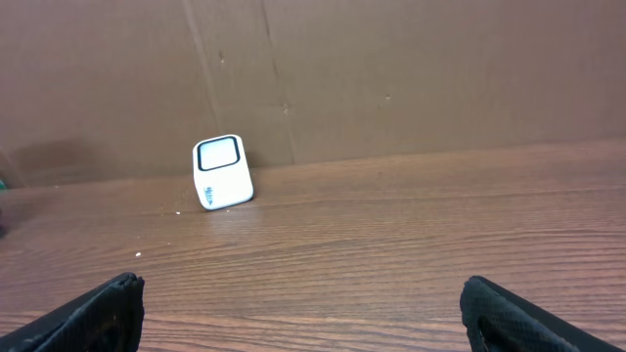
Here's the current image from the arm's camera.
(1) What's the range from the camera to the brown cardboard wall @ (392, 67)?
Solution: 551mm
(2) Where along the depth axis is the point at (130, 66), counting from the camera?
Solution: 630mm
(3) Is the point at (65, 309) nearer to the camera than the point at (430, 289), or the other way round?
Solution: the point at (65, 309)
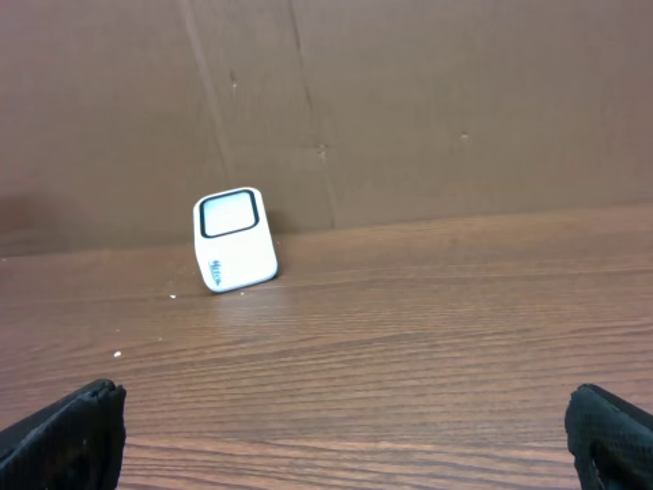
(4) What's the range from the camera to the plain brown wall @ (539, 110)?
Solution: 528mm
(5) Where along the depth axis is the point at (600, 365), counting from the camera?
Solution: 323mm
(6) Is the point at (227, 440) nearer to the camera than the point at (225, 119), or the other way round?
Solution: the point at (227, 440)
